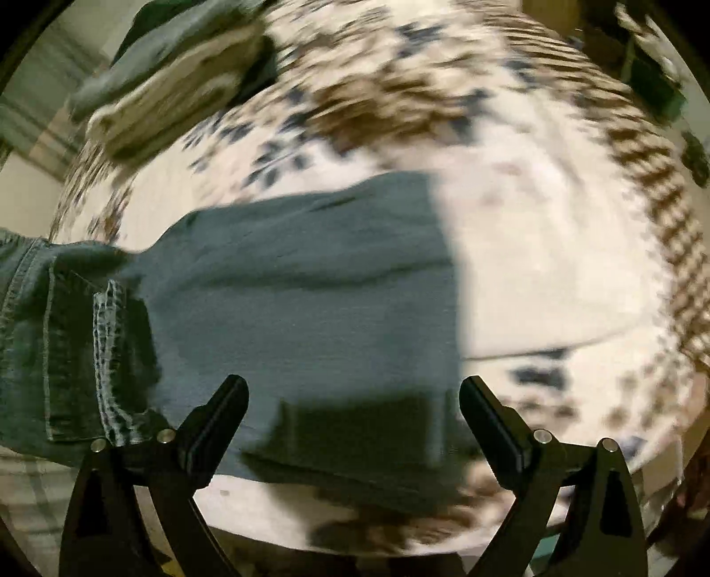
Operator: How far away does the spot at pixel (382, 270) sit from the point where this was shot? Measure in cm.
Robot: Depth: 18.5 centimetres.
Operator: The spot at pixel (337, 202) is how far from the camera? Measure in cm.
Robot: It's 20.2 centimetres away.
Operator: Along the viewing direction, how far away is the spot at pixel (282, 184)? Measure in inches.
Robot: Roughly 9.1 inches from the viewpoint.
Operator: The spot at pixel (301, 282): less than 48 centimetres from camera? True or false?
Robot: True.
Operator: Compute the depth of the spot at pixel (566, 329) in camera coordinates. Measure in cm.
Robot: Approximately 15.5 centimetres.
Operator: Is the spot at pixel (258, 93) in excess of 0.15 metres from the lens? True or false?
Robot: True.
